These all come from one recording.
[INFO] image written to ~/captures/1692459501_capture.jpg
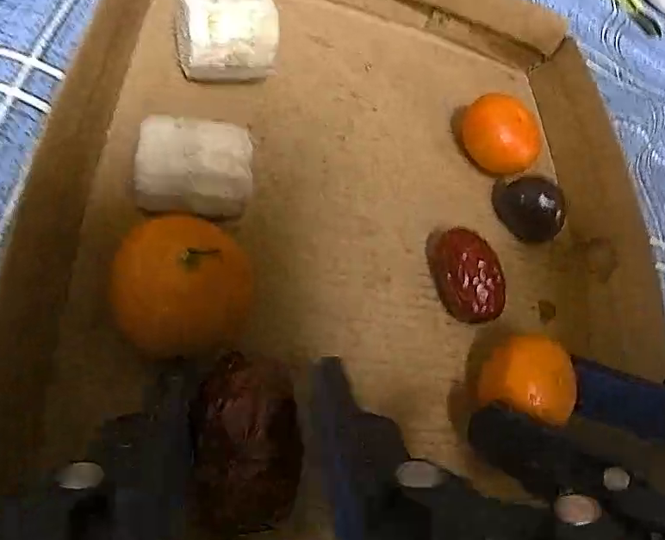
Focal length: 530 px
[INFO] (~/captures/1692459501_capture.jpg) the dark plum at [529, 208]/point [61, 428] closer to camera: Point [61, 428].
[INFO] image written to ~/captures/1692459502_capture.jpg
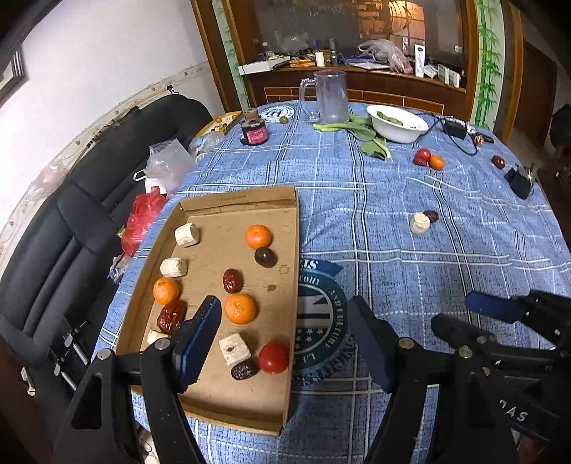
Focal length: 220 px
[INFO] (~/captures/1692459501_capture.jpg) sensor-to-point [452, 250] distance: 6.6 in.
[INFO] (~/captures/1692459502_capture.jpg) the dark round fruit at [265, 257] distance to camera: 10.3 in.
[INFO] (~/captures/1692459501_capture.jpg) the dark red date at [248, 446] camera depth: 4.2 in.
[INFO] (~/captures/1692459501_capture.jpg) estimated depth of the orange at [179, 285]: 4.4 in.
